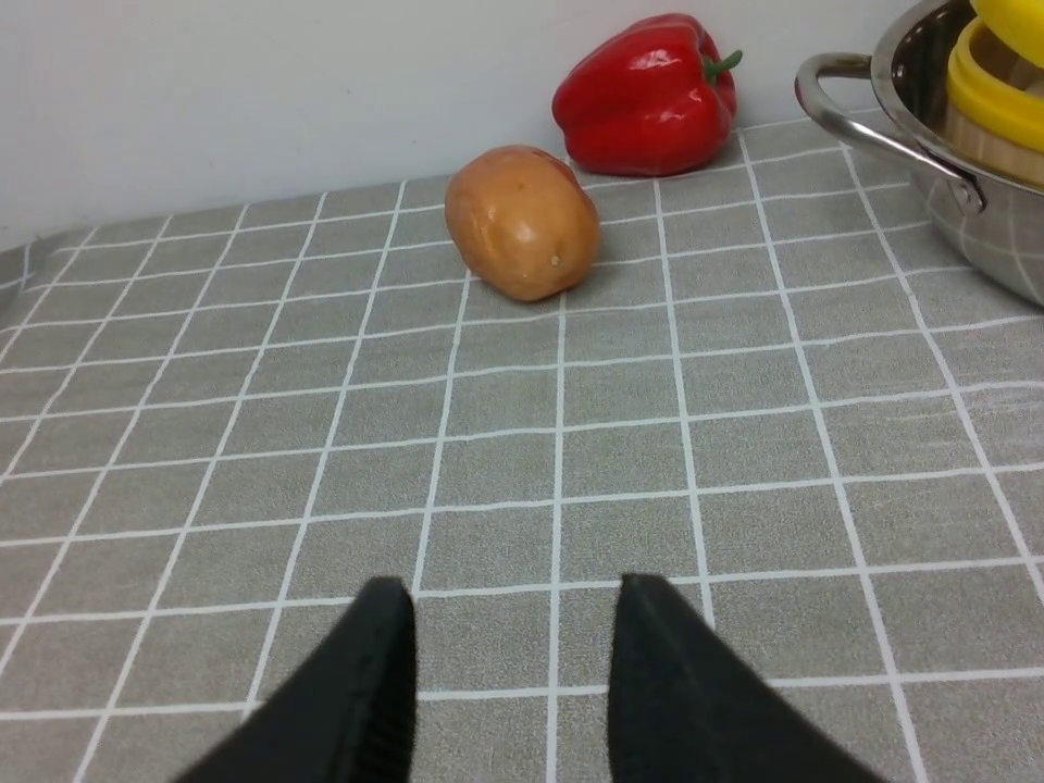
### What's the actual width across the potato?
~6.1cm

### I want to know how far the pepper is from the camera.
~47.2cm

### How far apart, point to point, are the potato at (522, 222) and the pepper at (646, 96)?
~11.6cm

